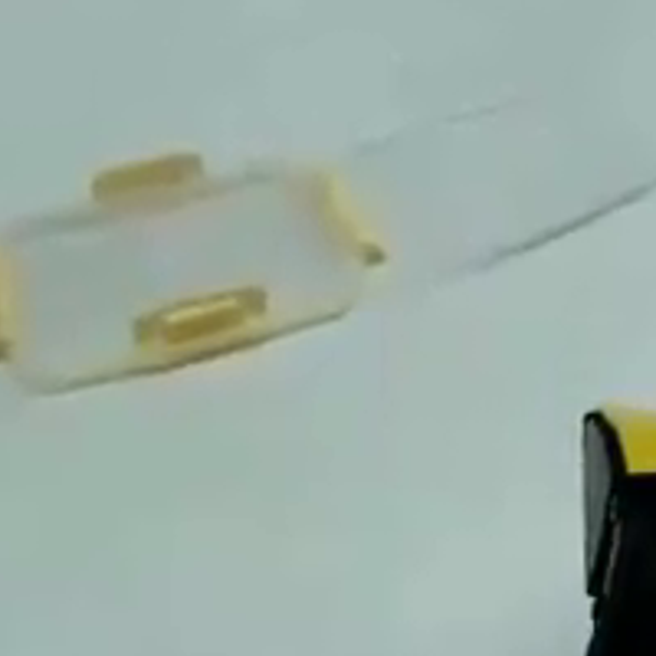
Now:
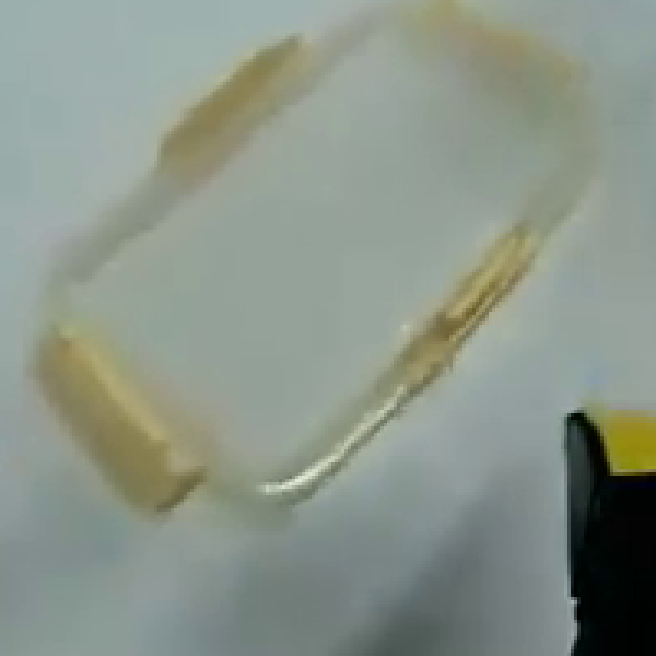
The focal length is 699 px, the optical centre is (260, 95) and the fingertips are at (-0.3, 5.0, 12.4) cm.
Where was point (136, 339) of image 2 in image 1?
[27, 282]
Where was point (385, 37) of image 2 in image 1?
[278, 184]
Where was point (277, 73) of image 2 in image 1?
[187, 177]
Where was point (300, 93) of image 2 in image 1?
[203, 195]
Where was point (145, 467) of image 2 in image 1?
out of view
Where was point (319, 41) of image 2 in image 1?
[235, 168]
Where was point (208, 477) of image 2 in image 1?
[12, 357]
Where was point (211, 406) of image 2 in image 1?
[39, 329]
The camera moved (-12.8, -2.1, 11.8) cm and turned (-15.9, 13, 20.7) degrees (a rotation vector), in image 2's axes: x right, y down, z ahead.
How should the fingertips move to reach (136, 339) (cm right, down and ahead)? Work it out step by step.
Match in image 1: (27, 282)
Lens distortion: large, but it has little effect on this depth
Corrected for the turn = (27, 282) rotated by (15.9, -13, -20.7) degrees = (-93, 197)
Shift in x = -93 - 136 = -229 px
Pixels from centre = -93 - 260 = -353 px
Depth = (focal length × move right - pixels from centre × move ahead) / shift = (699 × (-12.8) - (-353) × 11.8) / (-229) = (-8947.2 - (-4165.4)) / (-229) = -4781.8 / (-229) = 20.9 cm
Right of the camera ≈ -3.9 cm
Down from the camera ≈ 7.7 cm
Offset = (right, down, depth) - fingertips = (-3.9, 7.7, 20.9) - (-0.3, 5.0, 12.4) = (-3.6, 2.7, 8.5) cm
If I closed now, would that point be between the fingertips? no
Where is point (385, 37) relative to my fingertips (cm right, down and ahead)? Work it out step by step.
Match in image 1: (278, 184)
Lens distortion: small
Corrected for the turn = (278, 184) rotated by (15.9, -13, -20.7) degrees = (115, 9)
Shift in x = 115 - 385 = -270 px
Pixels from centre = 115 - 260 = -145 px
Depth = (focal length × move right - pixels from centre × move ahead) / shift = (699 × (-12.8) - (-145) × 11.8) / (-270) = (-8947.2 - (-1711)) / (-270) = -7236.2 / (-270) = 26.8 cm
Right of the camera = (x - centre x) × depth / focal length = (385 - 260) × 26.8 / 699 = 4.8 cm
Down from the camera = (y - centre y) × depth / focal length = (37 - 95) × 26.8 / 699 = -2.2 cm
Offset = (right, down, depth) - fingertips = (4.8, -2.2, 26.8) - (-0.3, 5.0, 12.4) = (5.1, -7.2, 14.4) cm
If I closed now, would that point be between the fingertips? no
